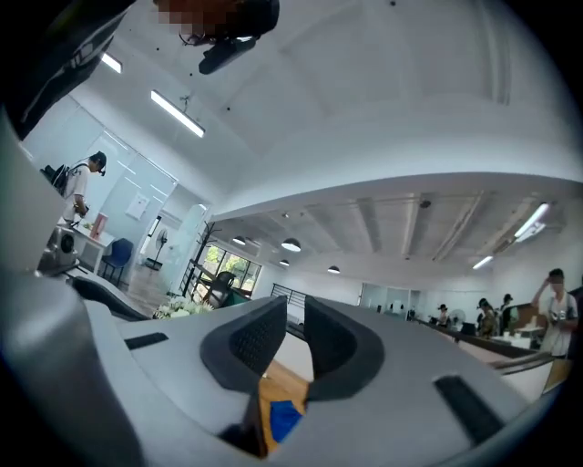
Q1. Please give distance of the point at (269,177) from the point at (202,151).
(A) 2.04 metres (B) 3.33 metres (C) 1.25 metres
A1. A

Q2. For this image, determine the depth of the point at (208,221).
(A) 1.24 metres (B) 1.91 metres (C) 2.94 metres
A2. C

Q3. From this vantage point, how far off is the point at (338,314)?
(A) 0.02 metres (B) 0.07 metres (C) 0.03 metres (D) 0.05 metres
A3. B

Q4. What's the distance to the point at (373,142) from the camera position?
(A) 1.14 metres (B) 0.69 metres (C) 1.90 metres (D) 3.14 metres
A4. A

